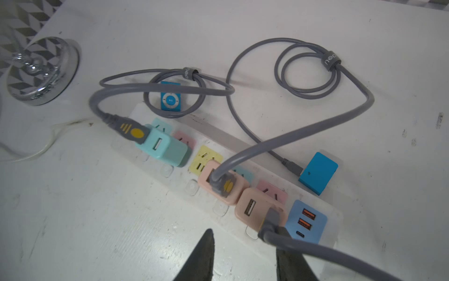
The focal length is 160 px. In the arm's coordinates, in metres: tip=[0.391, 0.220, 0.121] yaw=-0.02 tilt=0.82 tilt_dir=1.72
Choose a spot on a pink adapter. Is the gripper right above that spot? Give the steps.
Pink adapter: pixel (253, 208)
Going straight down, the gripper lands at: (248, 230)
Error right in the picture ~ 0.005 m
Error up in the picture ~ 0.014 m
Picture right, in the arm's axes = (cos(yaw), sin(yaw)) = (cos(-0.02), sin(-0.02)) = (1.000, -0.020)
Picture up, in the arm's axes = (-sin(yaw), cos(yaw)) = (0.020, 1.000)
Move = error right * picture right + error up * picture up = 0.005 * (1.000, -0.020) + 0.014 * (0.020, 1.000) = (0.005, 0.014) m
New position = tip + move = (0.391, 0.220) + (0.005, 0.014) = (0.396, 0.234) m
Distance to move = sqrt(0.005**2 + 0.014**2) = 0.015 m
Lined up (within 0.02 m)? 0.015 < 0.02, so yes
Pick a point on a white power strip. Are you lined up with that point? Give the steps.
White power strip: pixel (167, 170)
Going straight down, the gripper lands at: (248, 230)
Error right in the picture ~ -0.102 m
Error up in the picture ~ 0.053 m
Picture right, in the arm's axes = (cos(yaw), sin(yaw)) = (cos(-0.02), sin(-0.02)) = (1.000, -0.020)
Picture up, in the arm's axes = (-sin(yaw), cos(yaw)) = (0.020, 1.000)
Move = error right * picture right + error up * picture up = -0.102 * (1.000, -0.020) + 0.053 * (0.020, 1.000) = (-0.101, 0.055) m
New position = tip + move = (0.391, 0.220) + (-0.101, 0.055) = (0.290, 0.275) m
Distance to move = sqrt((-0.101)**2 + 0.055**2) = 0.115 m
Lined up (within 0.02 m)? 0.115 >= 0.02, so no
